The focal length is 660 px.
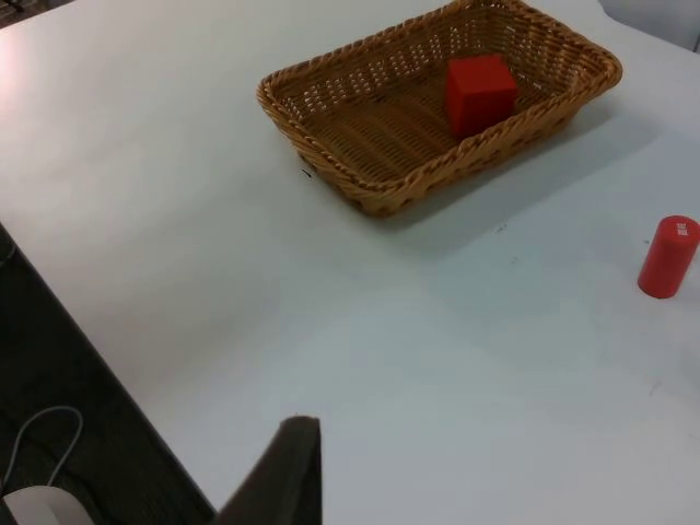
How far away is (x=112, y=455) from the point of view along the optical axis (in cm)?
126.0

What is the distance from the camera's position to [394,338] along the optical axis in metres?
0.484

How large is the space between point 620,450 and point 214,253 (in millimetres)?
334

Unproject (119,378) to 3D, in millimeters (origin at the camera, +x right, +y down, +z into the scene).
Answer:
(-161, 69, 471)

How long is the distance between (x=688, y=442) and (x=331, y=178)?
12.52 inches

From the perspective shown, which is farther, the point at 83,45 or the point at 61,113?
the point at 83,45

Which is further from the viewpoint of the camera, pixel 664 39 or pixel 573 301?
pixel 664 39

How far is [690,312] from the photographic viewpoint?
48.9 cm

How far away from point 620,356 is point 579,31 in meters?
0.452

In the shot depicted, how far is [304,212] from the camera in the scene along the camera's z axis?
579 mm

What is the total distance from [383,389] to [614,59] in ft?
1.240

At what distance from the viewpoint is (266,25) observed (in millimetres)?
801

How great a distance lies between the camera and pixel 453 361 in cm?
46.8

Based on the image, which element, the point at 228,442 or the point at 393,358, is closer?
the point at 228,442

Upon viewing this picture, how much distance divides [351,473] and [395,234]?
215 millimetres

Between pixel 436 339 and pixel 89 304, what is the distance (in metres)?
0.268

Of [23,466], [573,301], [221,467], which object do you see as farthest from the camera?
[23,466]

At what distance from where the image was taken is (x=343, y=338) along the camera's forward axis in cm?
48.5

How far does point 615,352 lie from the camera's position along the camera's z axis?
1.535 ft

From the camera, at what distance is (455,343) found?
0.478 m

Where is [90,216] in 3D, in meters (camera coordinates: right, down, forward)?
(-0.226, -0.057, 0.587)

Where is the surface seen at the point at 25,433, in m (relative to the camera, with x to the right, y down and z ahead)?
(-0.625, 0.296, 1.304)

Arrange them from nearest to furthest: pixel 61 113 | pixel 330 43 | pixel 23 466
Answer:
1. pixel 61 113
2. pixel 330 43
3. pixel 23 466
